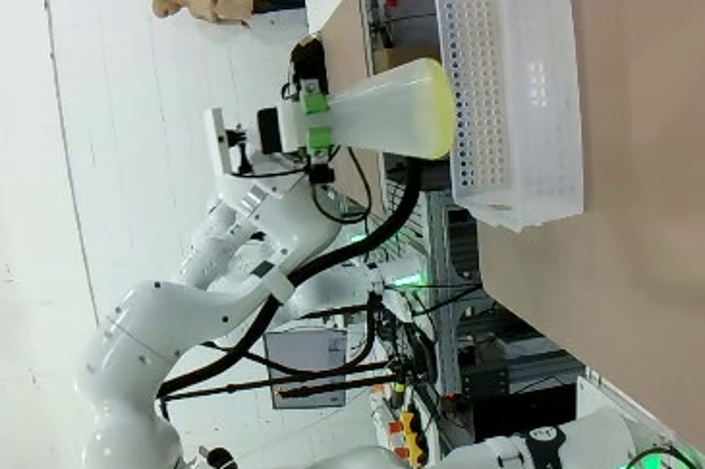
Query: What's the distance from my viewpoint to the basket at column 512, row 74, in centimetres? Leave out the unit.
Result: 59.7
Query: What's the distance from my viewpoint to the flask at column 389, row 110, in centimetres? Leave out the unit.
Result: 65.9
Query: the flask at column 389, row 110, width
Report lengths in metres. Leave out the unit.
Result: 0.081
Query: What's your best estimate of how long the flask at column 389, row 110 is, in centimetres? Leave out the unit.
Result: 12.0
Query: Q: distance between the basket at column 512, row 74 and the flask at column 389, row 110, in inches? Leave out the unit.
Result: 5.0
